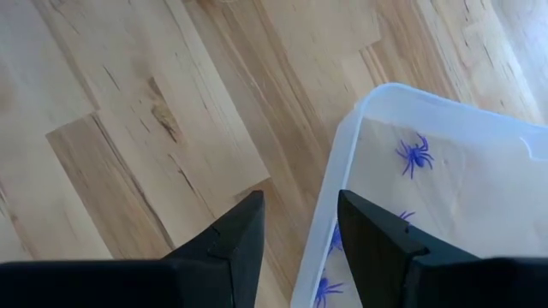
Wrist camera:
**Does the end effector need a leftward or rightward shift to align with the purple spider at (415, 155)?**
Right.

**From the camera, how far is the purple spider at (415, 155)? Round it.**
0.22 meters.

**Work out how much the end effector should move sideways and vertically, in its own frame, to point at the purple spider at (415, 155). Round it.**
0.10 meters to the right / 0.02 meters down.

